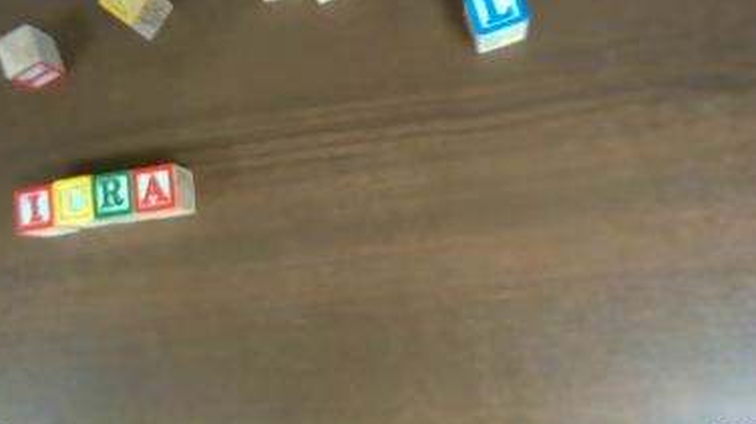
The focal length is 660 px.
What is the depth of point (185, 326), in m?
0.447
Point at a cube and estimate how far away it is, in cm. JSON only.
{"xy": [497, 11], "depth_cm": 38.6}
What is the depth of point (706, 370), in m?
0.373
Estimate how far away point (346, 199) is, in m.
0.429
